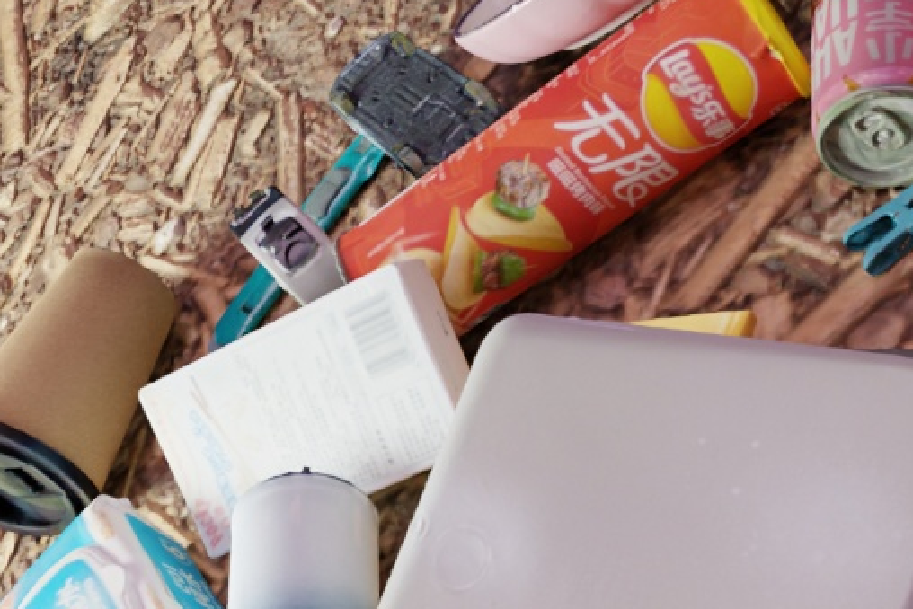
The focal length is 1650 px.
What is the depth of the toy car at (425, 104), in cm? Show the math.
Edge pixels: (355, 57), (463, 144)
Real span across the line of sight ≈ 6.9 cm
Span in pixels = √((463 − 355)² + (144 − 57)²) = 139 px
Depth = focal length × real span ÷ span in pixels = 1650 × 6.9 ÷ 139 = 81.9 cm
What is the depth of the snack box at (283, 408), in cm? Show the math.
Edge pixels: (173, 478), (462, 350)
Real span across the line of sight ≈ 13.9 cm
Span in pixels = √((462 − 173)² + (478 − 350)²) = 316 px
Depth = focal length × real span ÷ span in pixels = 1650 × 13.9 ÷ 316 = 72.6 cm
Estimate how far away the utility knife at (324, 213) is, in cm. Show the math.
Edge pixels: (371, 142), (217, 347)
Real span across the line of sight ≈ 13.2 cm
Span in pixels = √((371 − 217)² + (347 − 142)²) = 256 px
Depth = focal length × real span ÷ span in pixels = 1650 × 13.2 ÷ 256 = 85.1 cm
